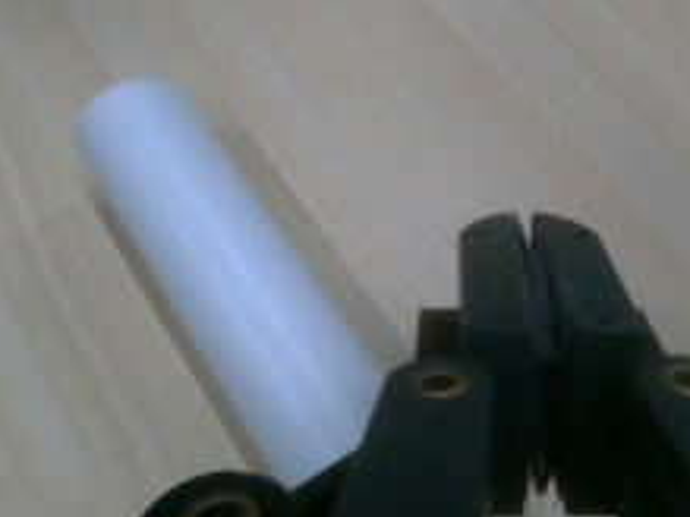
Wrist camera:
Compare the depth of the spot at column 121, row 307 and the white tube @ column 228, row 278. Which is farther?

Between the spot at column 121, row 307 and the white tube @ column 228, row 278, the greater distance from the camera belongs to the spot at column 121, row 307.

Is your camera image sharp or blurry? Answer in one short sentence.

The image is somewhat blurry, with soft edges and little fine detail.

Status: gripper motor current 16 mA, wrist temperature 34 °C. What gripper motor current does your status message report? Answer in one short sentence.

The gripper motor current is 16 mA.

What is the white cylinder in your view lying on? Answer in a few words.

A pale wood-grain surface.

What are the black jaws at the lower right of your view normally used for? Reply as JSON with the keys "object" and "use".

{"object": "black gripper jaws", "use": "grasping and holding objects"}

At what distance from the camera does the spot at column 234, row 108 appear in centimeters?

The z-distance from the camera to the spot at column 234, row 108 is 17.4 centimeters.

